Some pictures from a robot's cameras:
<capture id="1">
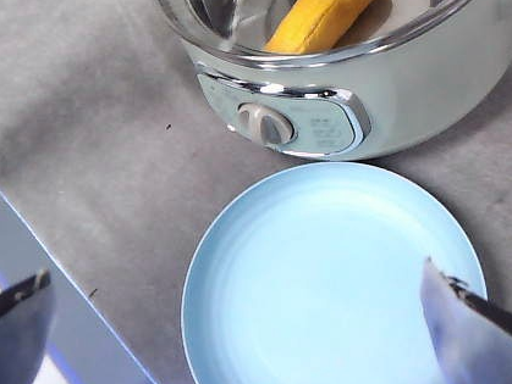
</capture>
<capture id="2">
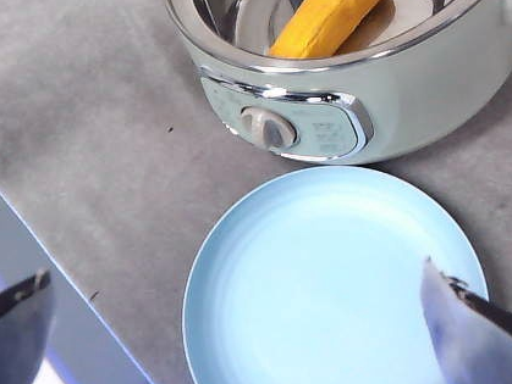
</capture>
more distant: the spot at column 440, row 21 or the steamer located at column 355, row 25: the steamer located at column 355, row 25
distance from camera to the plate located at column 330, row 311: 0.38 m
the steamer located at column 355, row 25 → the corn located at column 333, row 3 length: 0.03 m
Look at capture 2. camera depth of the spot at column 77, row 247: 0.47 m
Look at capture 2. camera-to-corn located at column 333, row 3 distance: 0.38 m
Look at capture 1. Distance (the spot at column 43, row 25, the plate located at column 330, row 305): 0.45 m
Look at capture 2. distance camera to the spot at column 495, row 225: 0.37 m
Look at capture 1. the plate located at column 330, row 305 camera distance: 0.38 m
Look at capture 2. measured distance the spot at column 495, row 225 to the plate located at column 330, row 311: 0.12 m
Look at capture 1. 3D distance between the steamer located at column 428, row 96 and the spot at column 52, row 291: 0.27 m
